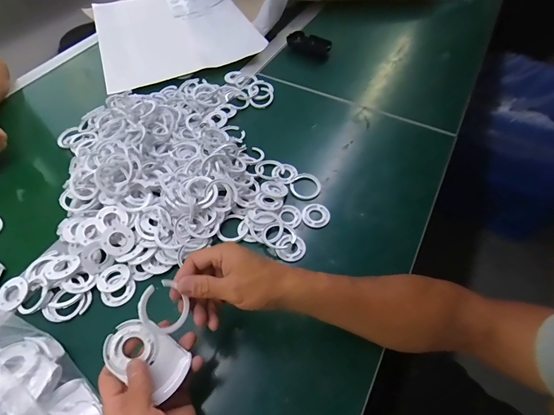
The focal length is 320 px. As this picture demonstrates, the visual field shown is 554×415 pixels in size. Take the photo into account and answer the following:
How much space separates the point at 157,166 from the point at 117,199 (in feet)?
0.291

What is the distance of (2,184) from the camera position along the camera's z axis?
25.05 inches

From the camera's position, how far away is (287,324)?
42.2cm

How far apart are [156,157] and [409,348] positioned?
470 millimetres

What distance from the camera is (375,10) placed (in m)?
1.064

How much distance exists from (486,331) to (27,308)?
564mm

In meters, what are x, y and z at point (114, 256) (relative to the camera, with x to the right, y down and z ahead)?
(-0.233, 0.071, 0.464)

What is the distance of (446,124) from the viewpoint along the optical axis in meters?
0.990

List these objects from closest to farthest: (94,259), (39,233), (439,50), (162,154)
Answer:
(94,259)
(162,154)
(39,233)
(439,50)

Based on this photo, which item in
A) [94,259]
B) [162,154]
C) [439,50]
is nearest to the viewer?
[94,259]

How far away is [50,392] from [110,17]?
37.72 inches

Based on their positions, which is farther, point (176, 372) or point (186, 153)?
point (186, 153)

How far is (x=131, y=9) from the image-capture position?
939 mm

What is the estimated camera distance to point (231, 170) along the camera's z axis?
527 mm

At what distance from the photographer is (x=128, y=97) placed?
0.602 m

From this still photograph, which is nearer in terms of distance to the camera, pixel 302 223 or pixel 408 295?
pixel 408 295

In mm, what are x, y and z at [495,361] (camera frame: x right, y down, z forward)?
(235, 165, 347)

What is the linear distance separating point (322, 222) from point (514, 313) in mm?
260

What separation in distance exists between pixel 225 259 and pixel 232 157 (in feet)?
0.849

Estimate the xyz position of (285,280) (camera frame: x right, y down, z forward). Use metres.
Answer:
(0.010, 0.078, 0.345)

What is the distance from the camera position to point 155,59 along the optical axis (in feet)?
3.024

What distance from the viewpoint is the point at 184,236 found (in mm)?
466

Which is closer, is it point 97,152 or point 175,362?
point 175,362
